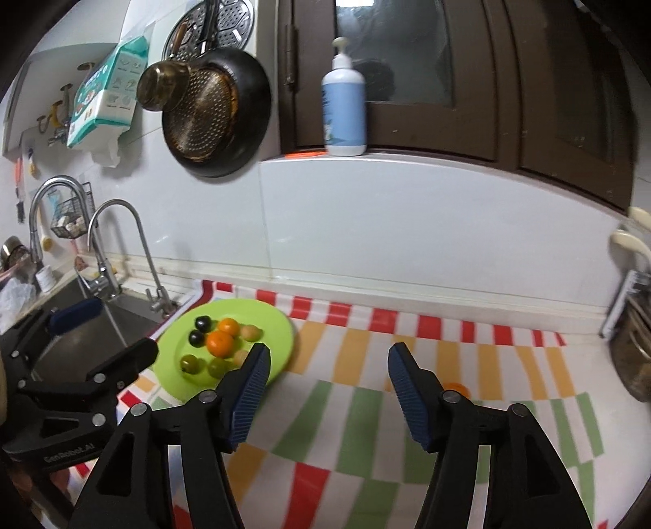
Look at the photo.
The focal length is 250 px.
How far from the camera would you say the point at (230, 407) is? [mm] 73
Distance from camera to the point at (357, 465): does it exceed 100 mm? yep
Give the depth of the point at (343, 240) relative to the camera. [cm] 37.5
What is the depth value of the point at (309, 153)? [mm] 358
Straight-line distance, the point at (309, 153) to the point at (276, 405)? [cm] 36.0
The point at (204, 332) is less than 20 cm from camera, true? nope
